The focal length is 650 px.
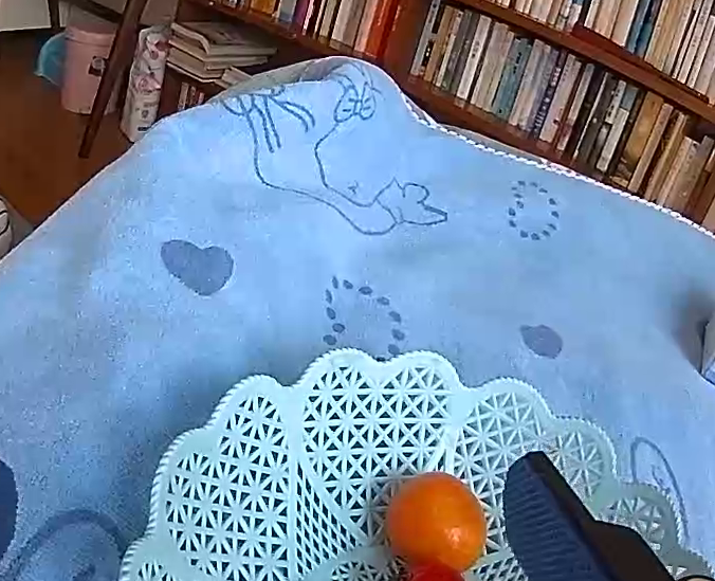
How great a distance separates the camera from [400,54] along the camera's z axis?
156.9cm

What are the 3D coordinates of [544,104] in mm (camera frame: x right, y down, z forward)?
(438, -420, 1413)

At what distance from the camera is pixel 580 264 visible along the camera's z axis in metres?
0.494

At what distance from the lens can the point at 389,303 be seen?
14.36 inches

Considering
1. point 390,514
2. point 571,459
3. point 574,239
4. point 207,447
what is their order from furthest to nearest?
point 574,239 > point 571,459 > point 390,514 > point 207,447

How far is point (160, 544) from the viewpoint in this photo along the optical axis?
166mm

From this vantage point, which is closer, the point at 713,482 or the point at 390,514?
the point at 390,514

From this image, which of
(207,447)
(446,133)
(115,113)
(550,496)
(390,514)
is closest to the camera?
(550,496)

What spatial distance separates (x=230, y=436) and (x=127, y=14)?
77.73 inches

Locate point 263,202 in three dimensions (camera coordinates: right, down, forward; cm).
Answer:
(-4.9, -4.7, 34.3)

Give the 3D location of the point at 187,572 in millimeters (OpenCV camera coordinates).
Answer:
(-48, 84, 176)

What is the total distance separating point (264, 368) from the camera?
26.4 centimetres

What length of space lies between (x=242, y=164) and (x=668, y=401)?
0.305 m

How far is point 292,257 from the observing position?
32.7cm

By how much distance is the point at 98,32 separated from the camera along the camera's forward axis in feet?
7.222

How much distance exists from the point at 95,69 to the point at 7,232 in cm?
151.5

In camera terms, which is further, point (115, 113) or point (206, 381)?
point (115, 113)

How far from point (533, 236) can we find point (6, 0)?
2.901 m

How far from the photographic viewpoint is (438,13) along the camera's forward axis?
1.497 m

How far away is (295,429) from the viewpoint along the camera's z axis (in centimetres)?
23.1

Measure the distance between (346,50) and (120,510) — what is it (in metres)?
1.638

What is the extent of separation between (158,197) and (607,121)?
1.275m

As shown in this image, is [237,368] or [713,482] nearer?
[237,368]
